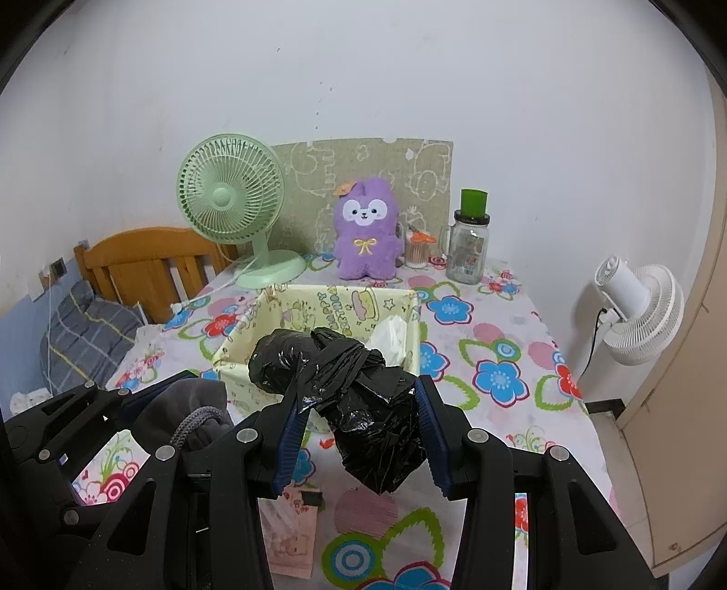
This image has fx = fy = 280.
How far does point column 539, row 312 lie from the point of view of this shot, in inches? 27.8
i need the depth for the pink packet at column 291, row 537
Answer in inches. 6.6
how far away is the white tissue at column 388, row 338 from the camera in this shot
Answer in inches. 11.1
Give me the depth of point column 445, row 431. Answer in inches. 3.1
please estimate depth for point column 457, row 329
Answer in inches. 16.7
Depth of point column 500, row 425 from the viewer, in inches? 10.6
